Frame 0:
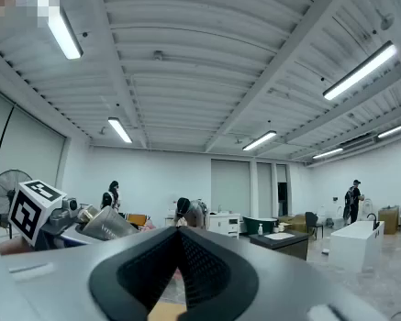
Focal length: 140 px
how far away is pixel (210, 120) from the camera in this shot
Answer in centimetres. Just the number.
301

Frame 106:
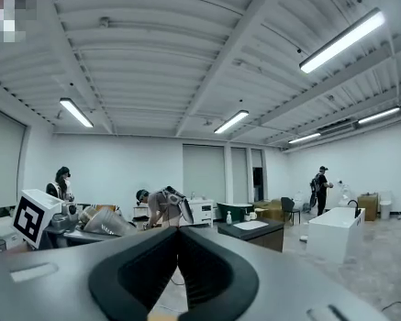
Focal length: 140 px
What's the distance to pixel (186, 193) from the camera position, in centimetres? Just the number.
431

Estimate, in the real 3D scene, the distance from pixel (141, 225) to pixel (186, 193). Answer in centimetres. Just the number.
169

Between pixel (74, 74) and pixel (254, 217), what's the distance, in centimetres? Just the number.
332

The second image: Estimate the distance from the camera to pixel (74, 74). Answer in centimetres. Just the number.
128

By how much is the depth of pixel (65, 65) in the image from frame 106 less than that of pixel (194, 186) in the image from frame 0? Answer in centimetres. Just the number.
340

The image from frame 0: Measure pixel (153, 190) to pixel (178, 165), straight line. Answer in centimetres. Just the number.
114

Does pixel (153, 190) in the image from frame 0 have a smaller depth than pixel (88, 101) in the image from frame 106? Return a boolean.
False

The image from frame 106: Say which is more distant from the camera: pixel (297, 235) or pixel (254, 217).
pixel (297, 235)

